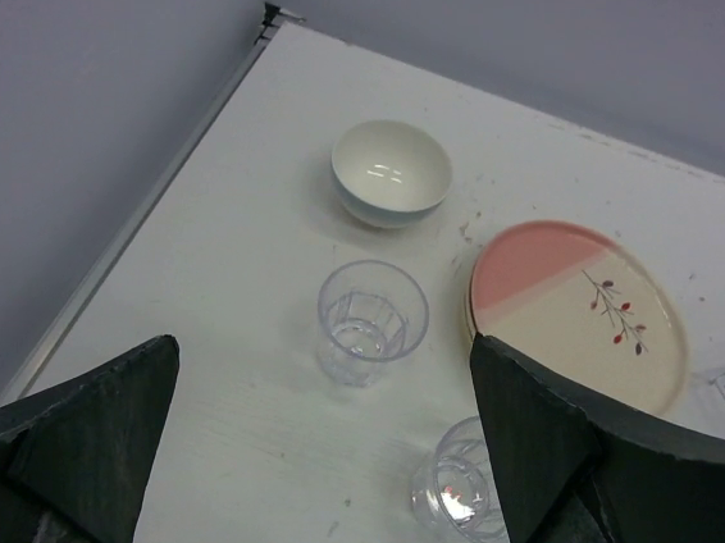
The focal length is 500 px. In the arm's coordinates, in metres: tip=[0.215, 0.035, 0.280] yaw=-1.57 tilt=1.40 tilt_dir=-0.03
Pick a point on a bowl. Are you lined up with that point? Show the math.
Bowl: at (392, 169)
Where the gripper would land if it went straight down: (283, 510)
Gap right in the picture ≈ 0.088 m
Gap up in the picture ≈ 0.311 m
Picture right, in the arm's axes = (cos(yaw), sin(yaw)) = (cos(-1.57), sin(-1.57)) = (0.001, -1.000)
Picture up, in the arm's axes = (-sin(yaw), cos(yaw)) = (1.000, 0.001)
Move = gap right × picture right + gap up × picture up = 0.088 × (0.001, -1.000) + 0.311 × (1.000, 0.001) = (0.311, -0.088) m
Target = tip + move = (0.215, 0.035) + (0.311, -0.088) = (0.526, -0.053) m
Length of the move = √(0.311² + (-0.088)²) = 0.323 m
Lined up (within 0.02 m)? 0.323 ≥ 0.02, so no
